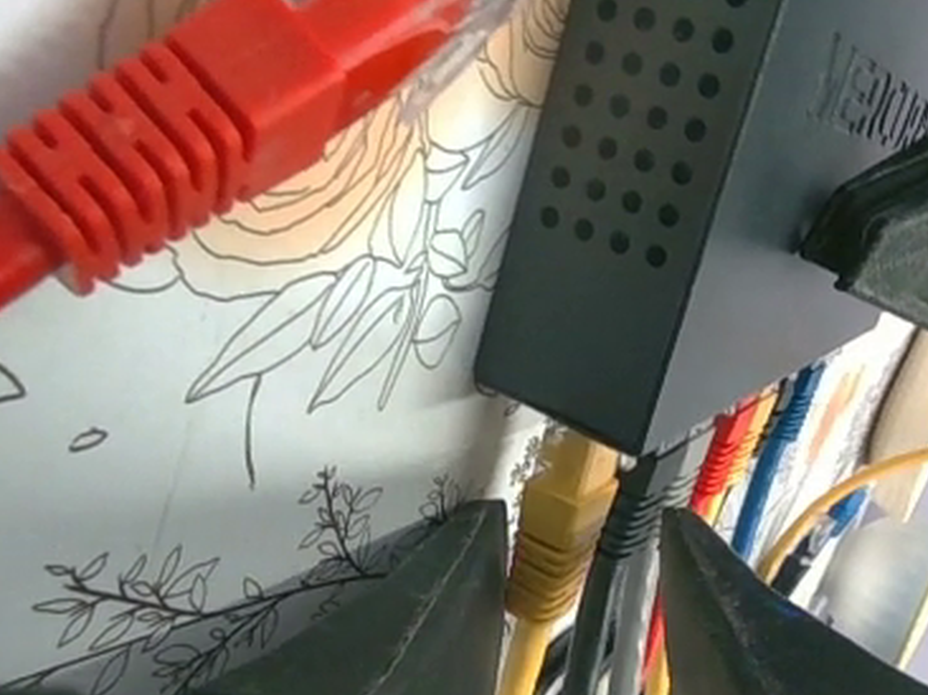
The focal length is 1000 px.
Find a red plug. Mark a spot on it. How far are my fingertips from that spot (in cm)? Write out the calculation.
Where the fingertips would meet: pixel (576, 523), depth ≈ 14.9 cm
Red plug: pixel (232, 102), depth ≈ 6.3 cm
Forward = object depth - fingertip depth = 6.3 - 14.9 = -8.6 cm
Right of the fingertips ≈ -2.1 cm
Down from the fingertips ≈ -3.7 cm
Straight-line distance = √(forward² + right² + down²) = √((-8.6)² + (-2.1)² + (-3.7)²) = 9.6 cm
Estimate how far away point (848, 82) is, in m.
0.143
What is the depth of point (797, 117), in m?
0.127
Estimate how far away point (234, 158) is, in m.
0.065
